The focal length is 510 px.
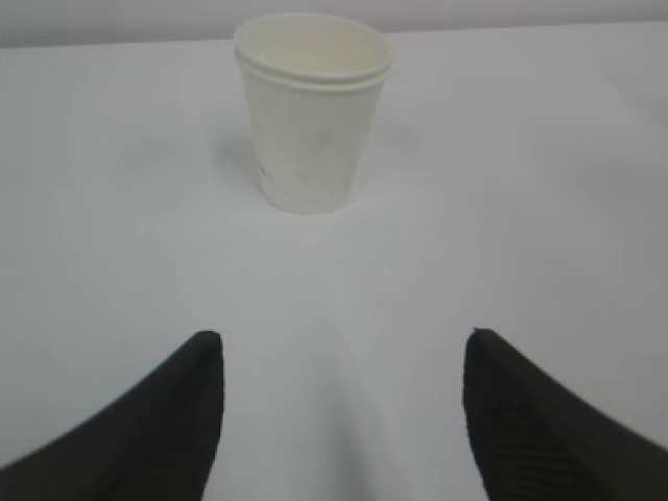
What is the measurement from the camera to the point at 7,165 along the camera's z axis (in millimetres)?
295

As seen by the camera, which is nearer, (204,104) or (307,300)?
(307,300)

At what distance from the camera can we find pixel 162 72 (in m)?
0.393

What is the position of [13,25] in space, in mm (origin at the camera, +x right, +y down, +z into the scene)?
(-259, -168, 416)

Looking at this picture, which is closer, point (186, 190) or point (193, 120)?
point (186, 190)

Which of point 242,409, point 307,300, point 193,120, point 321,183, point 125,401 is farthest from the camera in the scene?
point 193,120

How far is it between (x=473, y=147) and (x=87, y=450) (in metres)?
0.322

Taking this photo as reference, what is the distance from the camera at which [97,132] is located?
327mm

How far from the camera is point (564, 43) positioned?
509mm

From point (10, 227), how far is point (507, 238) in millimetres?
259

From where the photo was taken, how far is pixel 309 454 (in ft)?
0.611

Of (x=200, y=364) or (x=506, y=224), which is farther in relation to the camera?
(x=506, y=224)

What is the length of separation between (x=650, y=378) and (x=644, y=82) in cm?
33.4

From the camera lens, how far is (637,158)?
0.361 meters

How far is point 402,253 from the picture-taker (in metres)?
0.270

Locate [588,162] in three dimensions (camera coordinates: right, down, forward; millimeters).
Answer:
(173, -49, 352)

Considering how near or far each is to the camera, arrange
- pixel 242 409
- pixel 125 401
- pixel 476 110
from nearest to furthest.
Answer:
pixel 125 401
pixel 242 409
pixel 476 110

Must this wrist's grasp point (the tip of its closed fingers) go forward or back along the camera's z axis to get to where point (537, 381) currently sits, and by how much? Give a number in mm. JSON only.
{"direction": "back", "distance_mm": 29}

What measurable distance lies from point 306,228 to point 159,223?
0.077 meters

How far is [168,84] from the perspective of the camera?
382 mm

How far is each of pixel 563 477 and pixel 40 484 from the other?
0.068 m

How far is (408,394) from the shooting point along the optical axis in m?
0.208

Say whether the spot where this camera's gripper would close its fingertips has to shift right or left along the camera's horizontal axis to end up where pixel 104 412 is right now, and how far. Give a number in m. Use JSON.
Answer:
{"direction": "left", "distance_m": 0.039}

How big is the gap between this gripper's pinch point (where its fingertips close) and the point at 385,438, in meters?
0.087

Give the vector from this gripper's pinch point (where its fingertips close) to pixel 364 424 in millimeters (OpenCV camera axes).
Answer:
(9, 41, 76)

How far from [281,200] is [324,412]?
0.406 ft

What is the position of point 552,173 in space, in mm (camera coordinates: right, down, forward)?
(143, -39, 337)
